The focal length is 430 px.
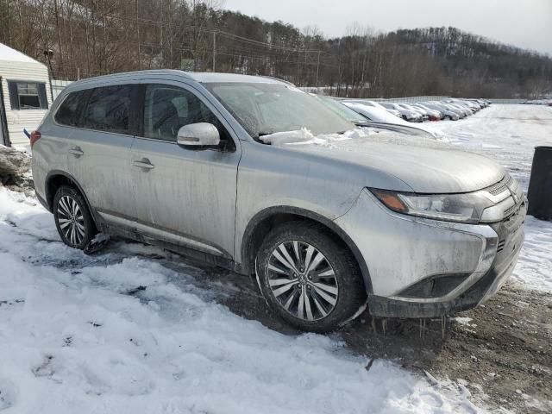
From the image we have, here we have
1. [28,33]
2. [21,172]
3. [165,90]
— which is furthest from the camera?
[28,33]

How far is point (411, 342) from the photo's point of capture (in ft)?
9.87

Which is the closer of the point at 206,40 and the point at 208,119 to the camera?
the point at 208,119

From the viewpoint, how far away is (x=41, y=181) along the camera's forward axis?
486 cm

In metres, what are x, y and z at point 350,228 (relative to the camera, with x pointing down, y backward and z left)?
(0.13, -2.65, -0.46)

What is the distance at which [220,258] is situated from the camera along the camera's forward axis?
344 cm

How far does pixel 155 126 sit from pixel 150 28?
1314 inches

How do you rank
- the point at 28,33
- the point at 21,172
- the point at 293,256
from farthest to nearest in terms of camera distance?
the point at 28,33, the point at 21,172, the point at 293,256

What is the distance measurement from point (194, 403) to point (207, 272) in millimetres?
1804

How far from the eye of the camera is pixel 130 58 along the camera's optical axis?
2953cm

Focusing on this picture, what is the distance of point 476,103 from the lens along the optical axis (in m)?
74.4

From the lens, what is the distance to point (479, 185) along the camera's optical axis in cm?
273

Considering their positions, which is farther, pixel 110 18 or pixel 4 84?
pixel 110 18

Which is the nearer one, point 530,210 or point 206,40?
point 530,210

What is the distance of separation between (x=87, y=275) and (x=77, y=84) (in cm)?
207

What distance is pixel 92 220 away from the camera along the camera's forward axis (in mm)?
4527

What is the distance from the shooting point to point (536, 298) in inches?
146

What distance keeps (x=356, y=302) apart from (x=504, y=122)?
4014 cm

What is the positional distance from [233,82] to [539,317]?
3179mm

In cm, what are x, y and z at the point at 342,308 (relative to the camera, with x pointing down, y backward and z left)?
(67, -283, -44)

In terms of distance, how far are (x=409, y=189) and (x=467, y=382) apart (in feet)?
4.07

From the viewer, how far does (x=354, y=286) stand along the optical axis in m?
2.76

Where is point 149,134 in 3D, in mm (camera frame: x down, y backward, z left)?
(-629, -3742, 1104)
